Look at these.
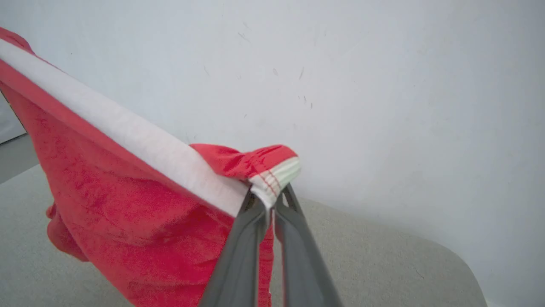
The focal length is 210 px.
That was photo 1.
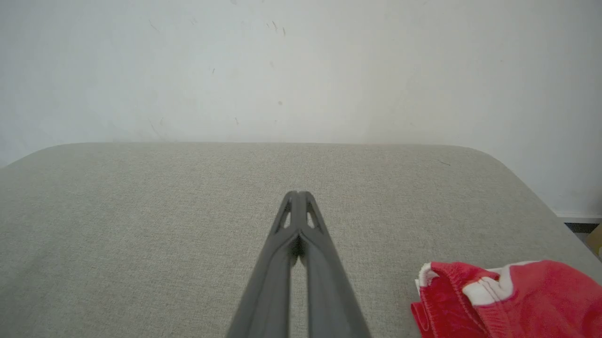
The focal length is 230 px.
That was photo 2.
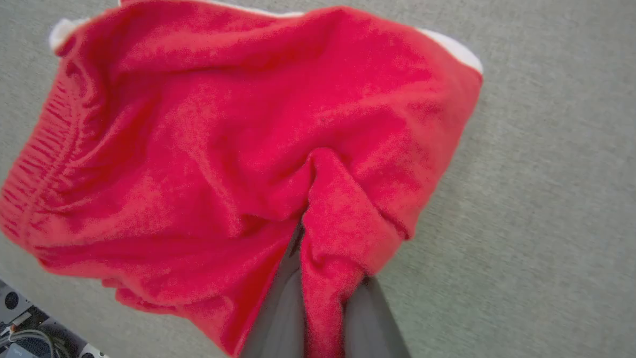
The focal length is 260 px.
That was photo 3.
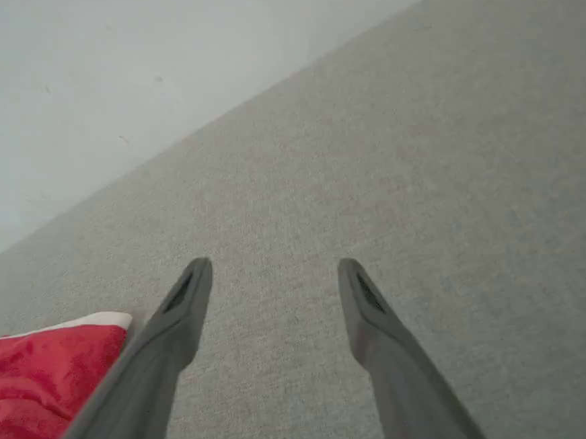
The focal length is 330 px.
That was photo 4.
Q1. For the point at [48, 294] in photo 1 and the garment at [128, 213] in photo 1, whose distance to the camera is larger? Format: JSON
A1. {"result": "point at [48, 294] in photo 1"}

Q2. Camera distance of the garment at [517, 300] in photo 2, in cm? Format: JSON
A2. {"result_cm": 14.8}

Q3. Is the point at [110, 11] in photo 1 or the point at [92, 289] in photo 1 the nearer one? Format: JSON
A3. {"result": "point at [92, 289] in photo 1"}

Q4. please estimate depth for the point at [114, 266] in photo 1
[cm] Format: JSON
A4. {"result_cm": 16.6}

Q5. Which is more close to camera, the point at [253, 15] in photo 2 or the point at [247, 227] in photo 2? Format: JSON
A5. {"result": "point at [247, 227] in photo 2"}

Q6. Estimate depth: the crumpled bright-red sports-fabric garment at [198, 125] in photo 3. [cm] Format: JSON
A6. {"result_cm": 11.7}

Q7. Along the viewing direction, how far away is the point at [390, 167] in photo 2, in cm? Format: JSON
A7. {"result_cm": 37.6}

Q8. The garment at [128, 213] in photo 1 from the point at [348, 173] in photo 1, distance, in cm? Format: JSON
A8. {"result_cm": 49.3}

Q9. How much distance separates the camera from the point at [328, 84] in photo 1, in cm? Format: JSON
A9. {"result_cm": 44.6}

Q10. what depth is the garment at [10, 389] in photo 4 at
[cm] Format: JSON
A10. {"result_cm": 19.6}

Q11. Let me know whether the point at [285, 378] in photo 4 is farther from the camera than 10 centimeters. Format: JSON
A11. {"result": true}

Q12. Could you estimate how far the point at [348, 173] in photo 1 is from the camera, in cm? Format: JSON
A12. {"result_cm": 54.3}

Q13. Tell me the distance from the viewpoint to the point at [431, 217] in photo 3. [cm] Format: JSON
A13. {"result_cm": 12.0}

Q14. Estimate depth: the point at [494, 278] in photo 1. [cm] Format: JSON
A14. {"result_cm": 52.7}

